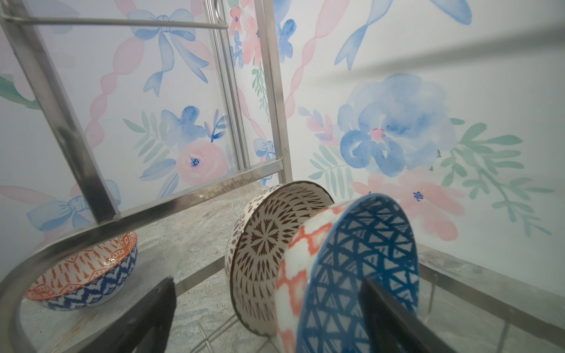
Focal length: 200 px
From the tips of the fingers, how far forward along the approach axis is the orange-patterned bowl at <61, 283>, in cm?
12.0 centimetres
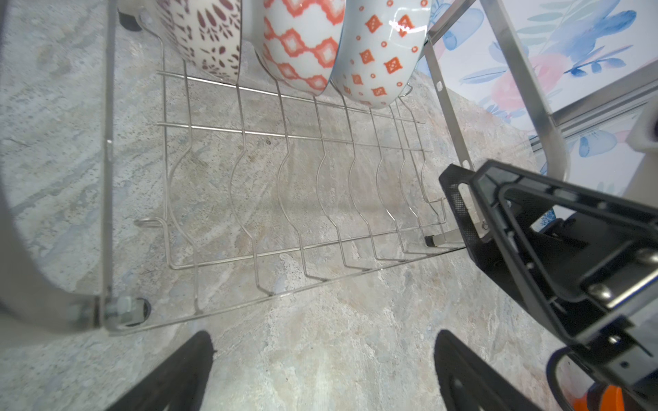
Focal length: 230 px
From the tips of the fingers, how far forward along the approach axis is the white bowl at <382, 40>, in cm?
13.4 centimetres
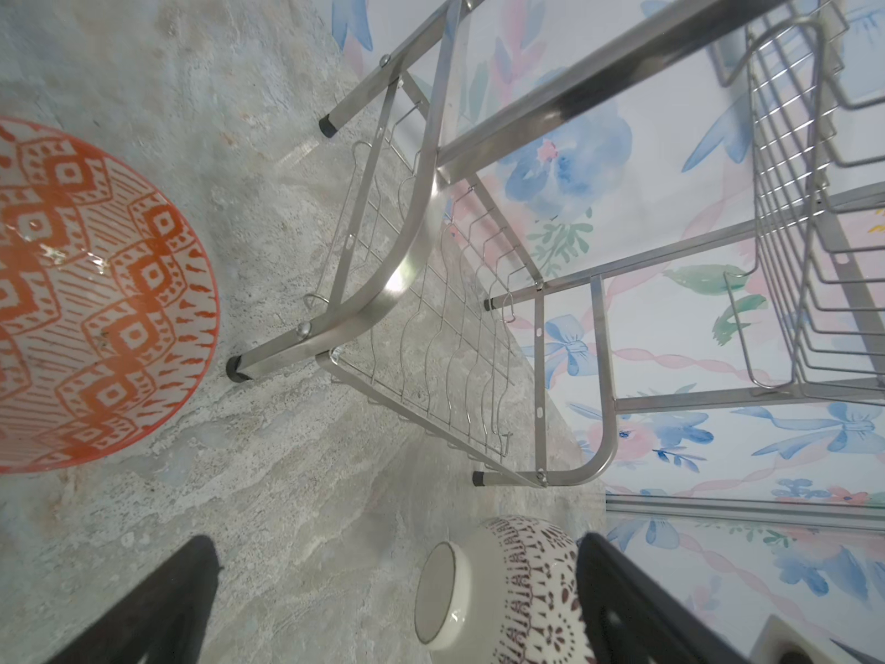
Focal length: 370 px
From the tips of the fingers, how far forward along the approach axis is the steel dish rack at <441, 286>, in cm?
37.2 centimetres
